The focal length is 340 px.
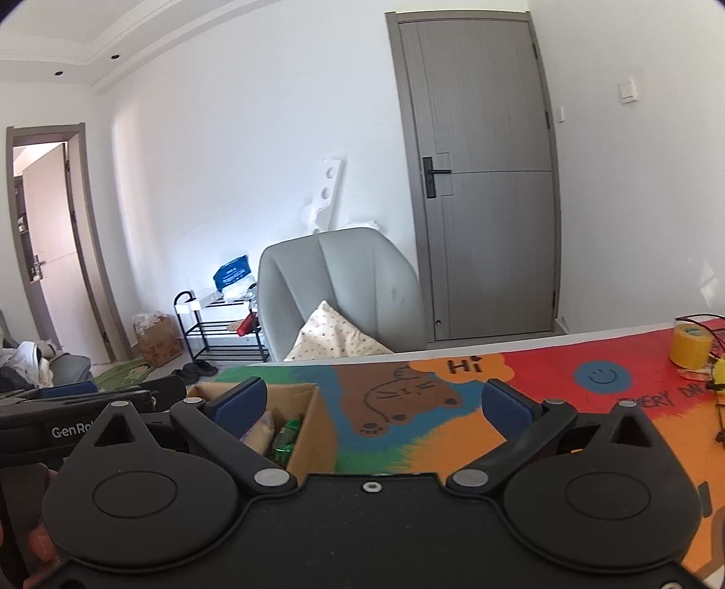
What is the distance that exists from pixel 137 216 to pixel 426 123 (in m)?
2.13

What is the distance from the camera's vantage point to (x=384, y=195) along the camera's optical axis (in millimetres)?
1819

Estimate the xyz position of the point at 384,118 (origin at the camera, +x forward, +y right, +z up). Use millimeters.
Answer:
(1669, 64, 988)

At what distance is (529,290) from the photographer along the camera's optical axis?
1905 mm

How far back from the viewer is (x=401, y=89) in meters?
1.60

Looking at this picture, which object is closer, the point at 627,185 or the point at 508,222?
the point at 627,185

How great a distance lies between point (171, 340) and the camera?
7.336ft

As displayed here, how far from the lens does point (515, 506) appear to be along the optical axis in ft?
0.15

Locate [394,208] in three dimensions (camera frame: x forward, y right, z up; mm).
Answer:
(1839, 121, 502)

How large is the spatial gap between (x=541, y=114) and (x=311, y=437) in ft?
6.54

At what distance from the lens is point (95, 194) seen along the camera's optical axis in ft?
6.14

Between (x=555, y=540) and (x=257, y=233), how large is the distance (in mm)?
2133

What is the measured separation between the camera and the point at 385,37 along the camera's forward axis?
1.49 metres

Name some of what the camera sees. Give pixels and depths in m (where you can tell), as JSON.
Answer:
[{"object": "colourful mat", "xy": [453, 435], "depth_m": 0.364}, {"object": "yellow tape roll", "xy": [691, 346]}]

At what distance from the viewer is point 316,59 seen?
1577 millimetres

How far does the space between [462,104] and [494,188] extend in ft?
1.66

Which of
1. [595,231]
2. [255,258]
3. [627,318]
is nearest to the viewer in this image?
[627,318]

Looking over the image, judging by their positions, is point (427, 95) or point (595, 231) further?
point (427, 95)
